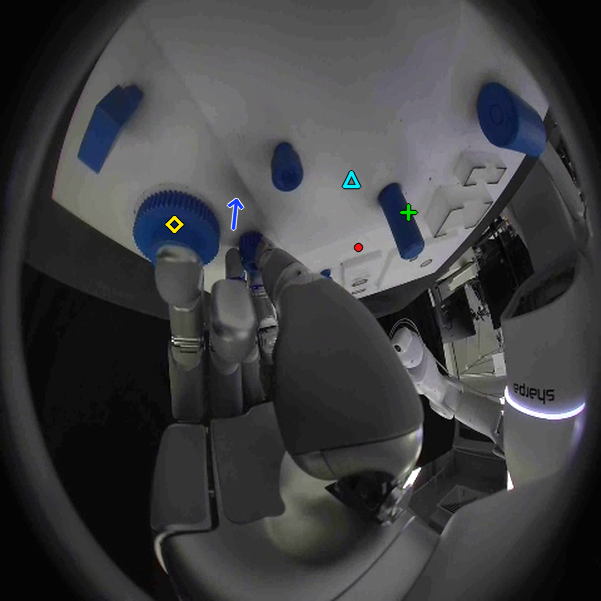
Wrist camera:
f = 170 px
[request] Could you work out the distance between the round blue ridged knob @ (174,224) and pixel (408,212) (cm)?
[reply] 14.2 cm.
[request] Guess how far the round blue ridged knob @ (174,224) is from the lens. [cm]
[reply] 8.1 cm.
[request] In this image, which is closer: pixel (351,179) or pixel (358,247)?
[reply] Pixel (351,179).
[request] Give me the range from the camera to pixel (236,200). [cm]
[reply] 9.8 cm.
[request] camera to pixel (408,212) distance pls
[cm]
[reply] 8.5 cm.
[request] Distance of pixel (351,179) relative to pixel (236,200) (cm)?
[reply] 7.2 cm.
